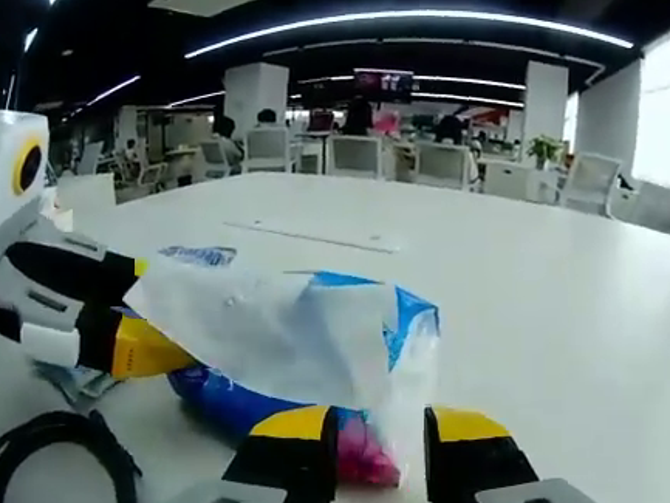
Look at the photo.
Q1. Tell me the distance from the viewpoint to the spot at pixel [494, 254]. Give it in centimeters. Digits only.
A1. 40.1

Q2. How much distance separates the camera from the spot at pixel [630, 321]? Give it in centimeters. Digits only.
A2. 22.3

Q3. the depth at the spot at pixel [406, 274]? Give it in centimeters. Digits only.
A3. 34.4

